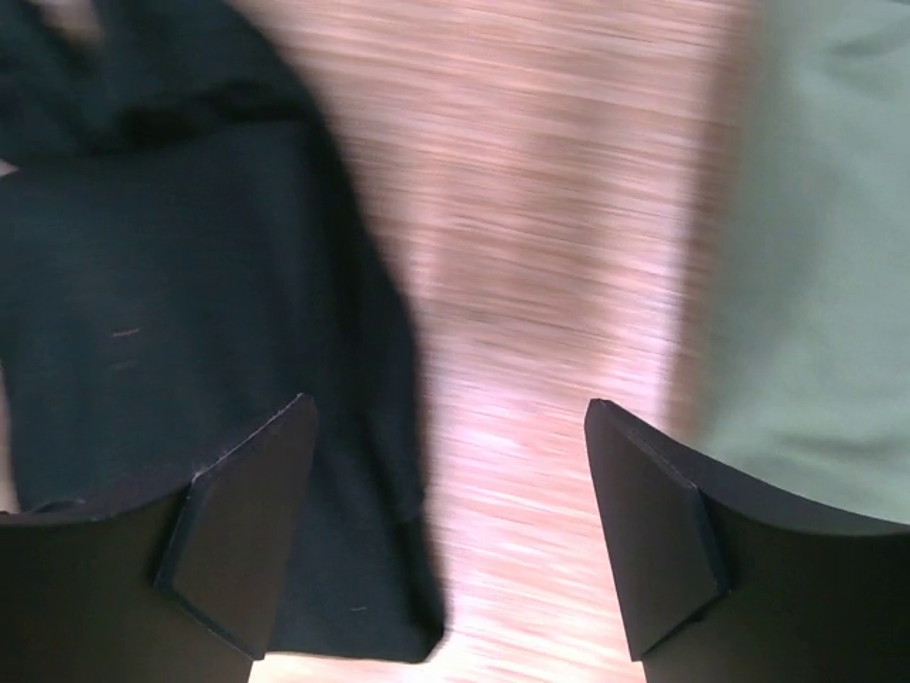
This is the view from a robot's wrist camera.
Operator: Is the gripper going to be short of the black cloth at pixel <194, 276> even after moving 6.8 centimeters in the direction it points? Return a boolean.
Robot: False
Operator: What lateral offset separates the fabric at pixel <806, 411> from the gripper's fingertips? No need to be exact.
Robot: Right 12 centimeters.
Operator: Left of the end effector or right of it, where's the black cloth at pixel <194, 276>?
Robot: Left.
